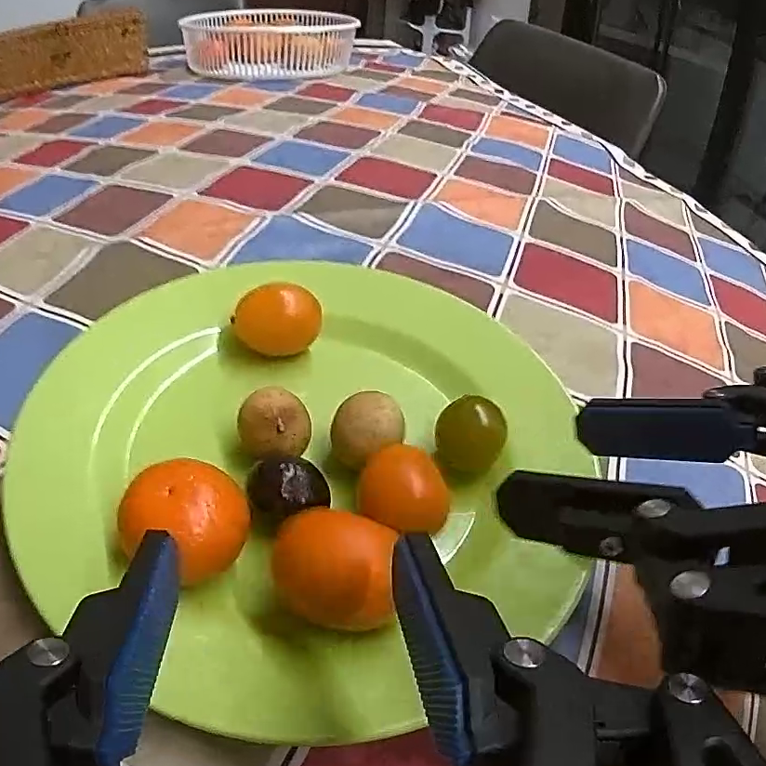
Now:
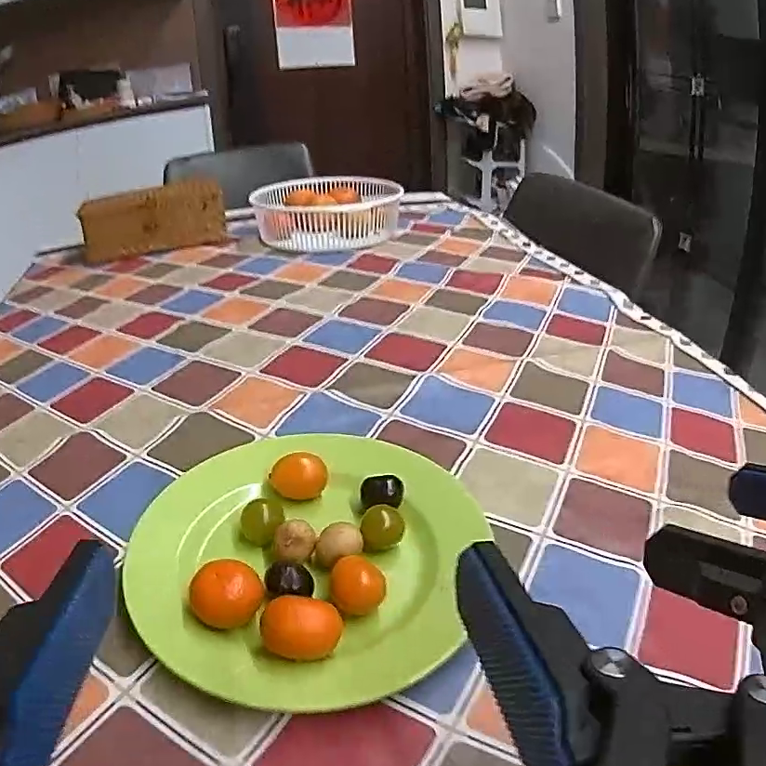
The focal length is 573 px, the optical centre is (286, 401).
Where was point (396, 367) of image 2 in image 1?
[378, 192]
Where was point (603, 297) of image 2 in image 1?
[601, 149]
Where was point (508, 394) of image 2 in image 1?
[526, 234]
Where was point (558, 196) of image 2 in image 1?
[539, 44]
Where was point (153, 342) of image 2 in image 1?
[58, 169]
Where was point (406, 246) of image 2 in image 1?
[362, 80]
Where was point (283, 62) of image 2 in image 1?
out of view
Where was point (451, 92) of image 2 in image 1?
out of view
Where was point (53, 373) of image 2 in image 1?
out of view
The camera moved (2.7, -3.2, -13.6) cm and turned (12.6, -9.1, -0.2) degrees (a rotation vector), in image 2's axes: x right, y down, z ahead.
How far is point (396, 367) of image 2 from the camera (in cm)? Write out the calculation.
Same point in image 1: (378, 192)
Lens distortion: too large to triangulate
Depth by eye ~ 53.8 cm
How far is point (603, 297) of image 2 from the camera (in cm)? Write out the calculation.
Same point in image 1: (601, 149)
Lens distortion: too large to triangulate
Depth by eye ~ 65.7 cm
